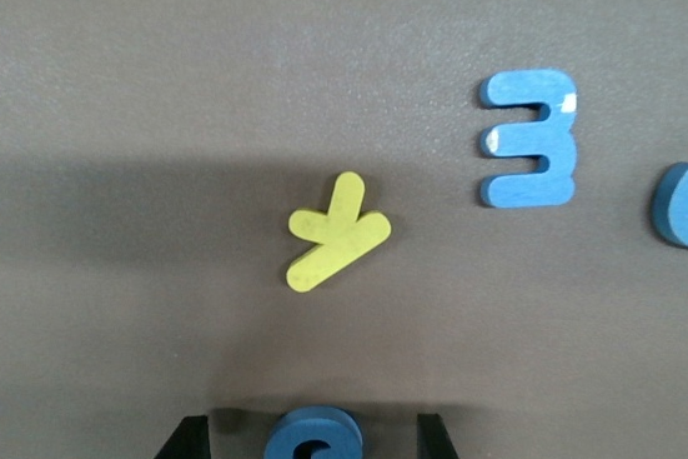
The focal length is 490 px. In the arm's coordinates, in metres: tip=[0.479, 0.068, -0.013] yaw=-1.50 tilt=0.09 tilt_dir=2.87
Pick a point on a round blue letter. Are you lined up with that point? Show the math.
Round blue letter: at (312, 455)
Spot straight below the gripper: (311, 434)
Error right in the picture ≈ 0.002 m
Error up in the picture ≈ 0.001 m
Picture right, in the arm's axes = (cos(yaw), sin(yaw)) = (cos(-1.50), sin(-1.50)) = (0.071, -0.997)
Picture up, in the arm's axes = (-sin(yaw), cos(yaw)) = (0.997, 0.071)
Move = error right * picture right + error up * picture up = 0.002 * (0.071, -0.997) + 0.001 * (0.997, 0.071) = (0.001, -0.002) m
New position = tip + move = (0.479, 0.068) + (0.001, -0.002) = (0.480, 0.066) m
Distance to move = sqrt(0.001^2 + (-0.002)^2) = 0.002 m
Lined up (within 0.02 m)? 0.002 < 0.02, so yes
